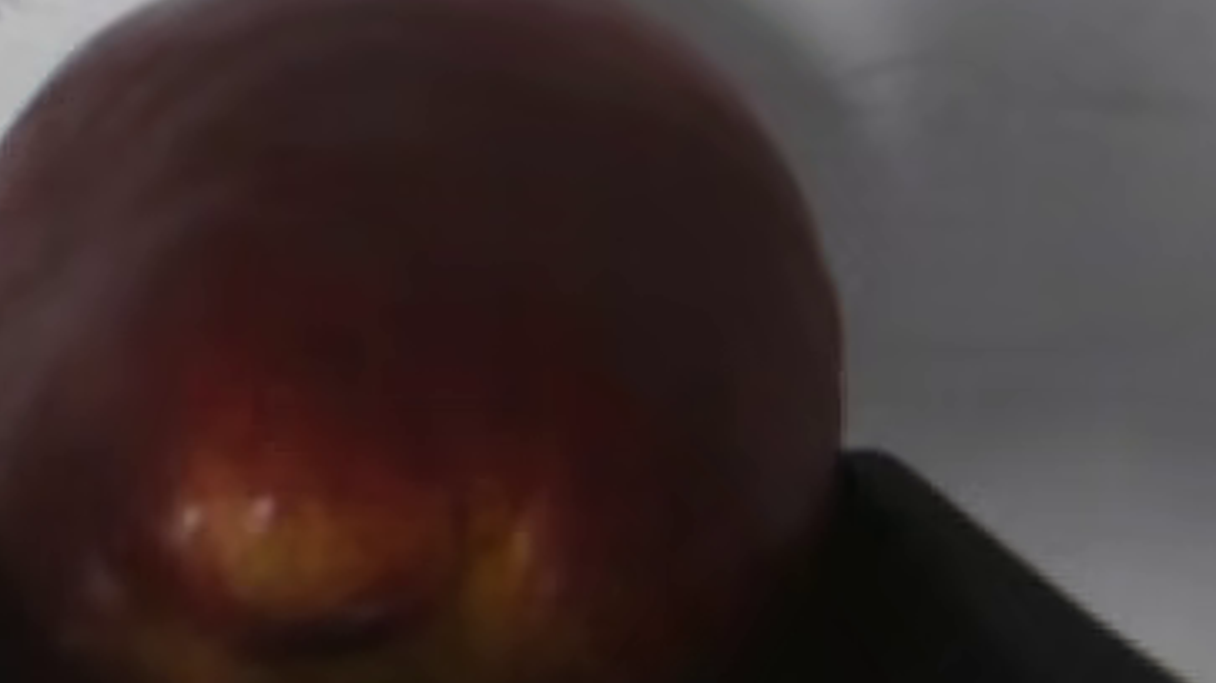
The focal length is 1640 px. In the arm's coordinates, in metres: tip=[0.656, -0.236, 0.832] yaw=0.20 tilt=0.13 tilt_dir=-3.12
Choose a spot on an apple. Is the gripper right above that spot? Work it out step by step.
Apple: pixel (380, 423)
Going straight down, the gripper lands at: (386, 602)
Offset right in the image ≈ 0.002 m
Offset up in the image ≈ 0.024 m
Image right, in the arm's axes = (cos(yaw), sin(yaw)) = (cos(0.20), sin(0.20)) = (0.980, 0.199)
Image up, in the arm's axes = (-sin(yaw), cos(yaw)) = (-0.199, 0.980)
Move = offset right × image right + offset up × image up = 0.002 × (0.980, 0.199) + 0.024 × (-0.199, 0.980) = (-0.003, 0.024) m
New position = tip + move = (0.656, -0.236) + (-0.003, 0.024) = (0.653, -0.212) m
Distance to move = √((-0.003)² + 0.024²) = 0.024 m
Lined up (within 0.02 m)? 0.024 ≥ 0.02, so no
